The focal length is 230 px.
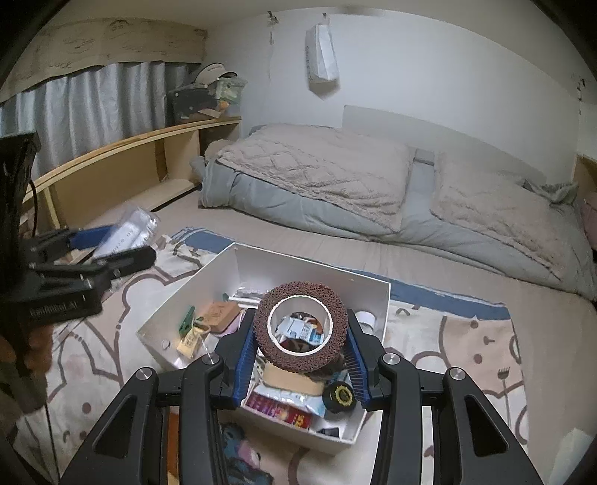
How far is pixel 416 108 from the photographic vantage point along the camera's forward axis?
0.788 meters

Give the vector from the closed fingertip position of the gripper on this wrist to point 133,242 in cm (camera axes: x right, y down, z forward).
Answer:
(-14.0, -4.8, 2.6)

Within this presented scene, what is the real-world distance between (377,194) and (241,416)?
696 mm

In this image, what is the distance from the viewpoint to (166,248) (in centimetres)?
55.4

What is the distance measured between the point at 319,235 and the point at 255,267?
1.072ft

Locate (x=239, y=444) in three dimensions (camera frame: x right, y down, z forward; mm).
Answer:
(-78, 241, 214)

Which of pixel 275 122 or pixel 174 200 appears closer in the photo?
pixel 174 200

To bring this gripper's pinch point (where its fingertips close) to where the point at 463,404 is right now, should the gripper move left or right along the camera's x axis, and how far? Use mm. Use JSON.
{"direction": "right", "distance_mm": 51}

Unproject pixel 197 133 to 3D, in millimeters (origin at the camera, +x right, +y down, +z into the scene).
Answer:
(-458, -550, 843)

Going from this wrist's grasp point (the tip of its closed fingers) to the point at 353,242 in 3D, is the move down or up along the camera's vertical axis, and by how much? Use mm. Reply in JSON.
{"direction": "up", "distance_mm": 80}

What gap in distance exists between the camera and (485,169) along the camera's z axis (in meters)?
0.681

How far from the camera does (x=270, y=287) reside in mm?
468

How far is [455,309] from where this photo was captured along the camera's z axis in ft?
1.478

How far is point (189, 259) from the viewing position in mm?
520

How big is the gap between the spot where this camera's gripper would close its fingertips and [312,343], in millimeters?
178

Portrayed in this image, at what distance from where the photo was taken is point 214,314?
0.375 meters

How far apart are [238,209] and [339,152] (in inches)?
17.29

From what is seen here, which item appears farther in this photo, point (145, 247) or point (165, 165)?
point (165, 165)

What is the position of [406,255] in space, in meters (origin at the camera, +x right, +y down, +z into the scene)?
(0.332, -0.004, 0.665)

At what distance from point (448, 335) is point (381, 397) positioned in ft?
1.443

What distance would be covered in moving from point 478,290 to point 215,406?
0.714 m

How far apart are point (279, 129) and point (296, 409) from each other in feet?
3.226

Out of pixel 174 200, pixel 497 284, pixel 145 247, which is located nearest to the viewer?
pixel 145 247

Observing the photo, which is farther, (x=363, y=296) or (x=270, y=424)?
(x=363, y=296)

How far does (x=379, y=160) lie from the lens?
0.769m

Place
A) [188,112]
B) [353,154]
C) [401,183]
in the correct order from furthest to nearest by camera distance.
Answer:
[188,112] → [353,154] → [401,183]

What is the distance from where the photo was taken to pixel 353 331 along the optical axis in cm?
9.6
